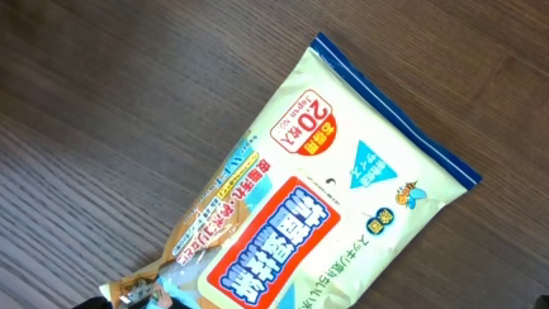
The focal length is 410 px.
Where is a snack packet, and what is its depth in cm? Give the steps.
Position in the image: (336, 180)
Endpoints: (218, 172), (358, 297)
Apparent span = sqrt((358 - 218)^2 + (297 - 172)^2) = 188 px
Real span ≈ 11.9 cm
Depth = focal length * real span / apparent span = 410 * 11.9 / 188 = 26.0 cm
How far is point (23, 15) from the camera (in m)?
0.275
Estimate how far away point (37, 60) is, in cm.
27.8
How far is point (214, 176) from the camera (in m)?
0.259
